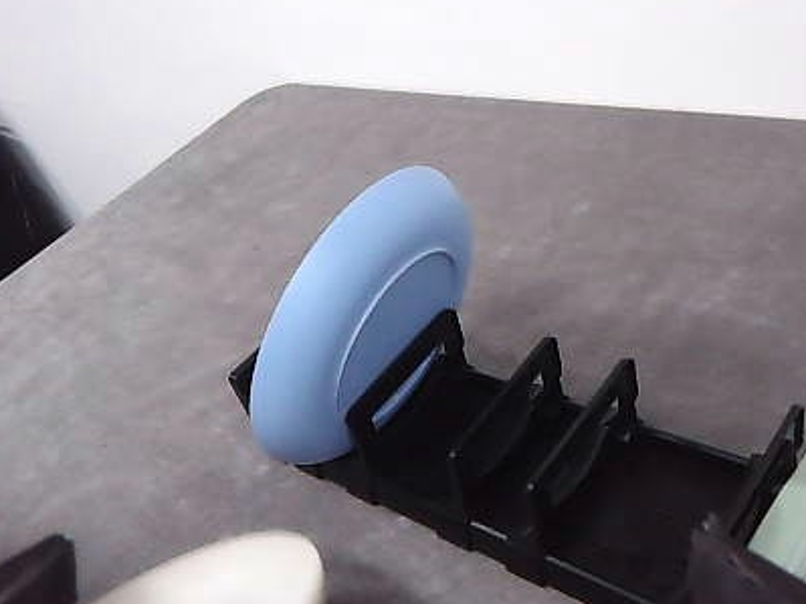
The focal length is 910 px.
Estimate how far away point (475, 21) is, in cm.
90.0
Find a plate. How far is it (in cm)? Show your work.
Location: (386, 265)
Edge pixels: (260, 441), (451, 186)
Size in pixels = √((451 − 260)² + (441 − 186)²) = 319 px
True size ≈ 18.4 cm
Distance = focal length × true size ÷ size in pixels = 910 × 18.4 ÷ 319 = 52.5 cm
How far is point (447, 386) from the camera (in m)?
0.612
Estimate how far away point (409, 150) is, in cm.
92.1
